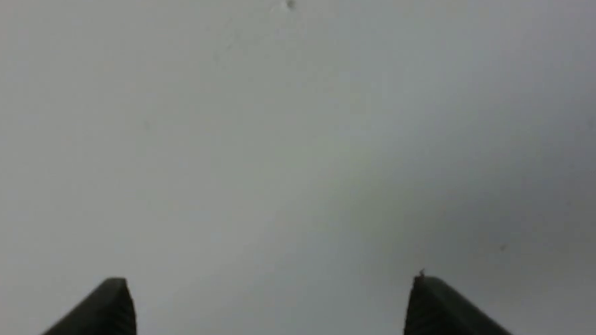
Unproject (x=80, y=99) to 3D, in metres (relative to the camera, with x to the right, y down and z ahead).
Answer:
(-0.058, -0.018, 0.159)

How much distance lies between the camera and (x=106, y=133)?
0.165 m

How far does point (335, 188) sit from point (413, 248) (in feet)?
0.125

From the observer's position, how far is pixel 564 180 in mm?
203

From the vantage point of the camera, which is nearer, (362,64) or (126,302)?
(126,302)

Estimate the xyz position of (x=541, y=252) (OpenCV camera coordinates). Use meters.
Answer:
(0.084, 0.030, 0.217)

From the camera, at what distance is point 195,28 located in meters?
0.156

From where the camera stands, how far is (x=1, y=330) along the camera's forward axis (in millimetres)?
191

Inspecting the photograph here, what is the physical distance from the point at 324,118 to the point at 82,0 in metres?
0.072

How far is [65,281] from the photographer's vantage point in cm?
18.6

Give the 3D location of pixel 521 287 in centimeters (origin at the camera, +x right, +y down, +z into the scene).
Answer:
(8.0, 4.3, 22.3)

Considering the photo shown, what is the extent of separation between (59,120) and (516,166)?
13.8 centimetres

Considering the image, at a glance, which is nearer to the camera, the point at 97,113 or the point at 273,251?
the point at 97,113

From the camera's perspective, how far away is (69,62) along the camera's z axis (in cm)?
15.3

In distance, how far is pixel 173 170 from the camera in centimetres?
17.4

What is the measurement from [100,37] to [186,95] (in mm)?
27

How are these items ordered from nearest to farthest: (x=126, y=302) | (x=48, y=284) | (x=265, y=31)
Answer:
(x=126, y=302) < (x=265, y=31) < (x=48, y=284)

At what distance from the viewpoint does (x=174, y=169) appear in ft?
0.571

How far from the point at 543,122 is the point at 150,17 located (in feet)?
0.396

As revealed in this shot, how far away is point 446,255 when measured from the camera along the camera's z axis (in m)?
0.209

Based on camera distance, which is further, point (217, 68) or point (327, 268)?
point (327, 268)

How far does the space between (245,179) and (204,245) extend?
27 millimetres

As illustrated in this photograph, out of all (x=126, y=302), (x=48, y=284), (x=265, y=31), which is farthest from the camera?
(x=48, y=284)
